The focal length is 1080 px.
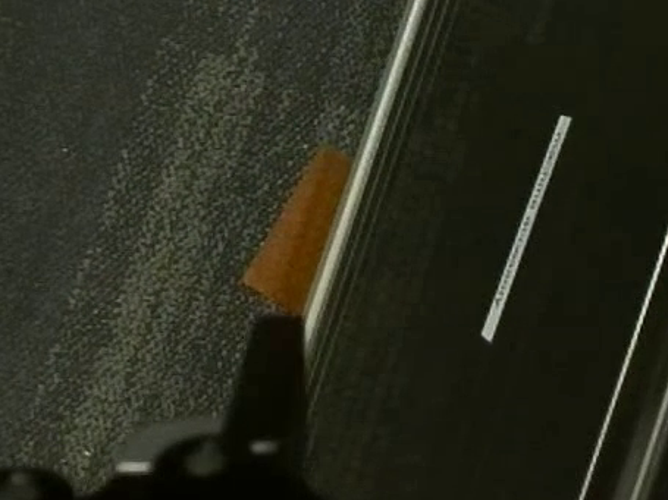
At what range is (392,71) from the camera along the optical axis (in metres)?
0.693

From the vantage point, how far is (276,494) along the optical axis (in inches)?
4.27

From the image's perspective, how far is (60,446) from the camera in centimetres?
86.4

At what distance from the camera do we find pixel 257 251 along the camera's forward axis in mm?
866

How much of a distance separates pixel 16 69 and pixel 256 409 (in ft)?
2.432

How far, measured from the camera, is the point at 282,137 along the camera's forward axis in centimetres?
85.6

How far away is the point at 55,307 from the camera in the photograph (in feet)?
2.778

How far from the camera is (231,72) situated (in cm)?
84.3

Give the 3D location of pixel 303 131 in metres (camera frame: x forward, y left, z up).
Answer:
(0.858, 0.024, 0.095)

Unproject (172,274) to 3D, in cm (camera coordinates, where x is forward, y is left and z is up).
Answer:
(85.8, 12.6, -1.9)

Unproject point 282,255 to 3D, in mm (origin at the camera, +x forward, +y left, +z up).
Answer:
(863, 40, -4)

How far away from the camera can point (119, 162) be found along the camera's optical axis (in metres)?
0.839

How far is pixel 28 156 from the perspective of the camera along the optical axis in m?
0.827
